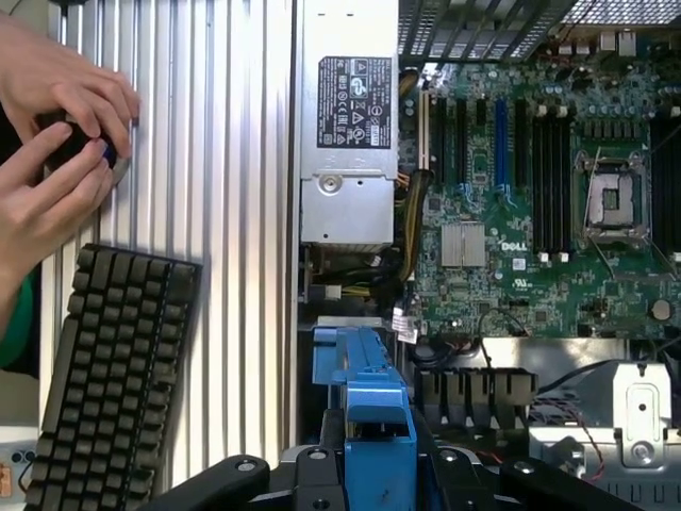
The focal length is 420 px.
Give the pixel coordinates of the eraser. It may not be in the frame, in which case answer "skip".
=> skip
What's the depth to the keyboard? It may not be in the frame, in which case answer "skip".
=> roughly 40.9 cm
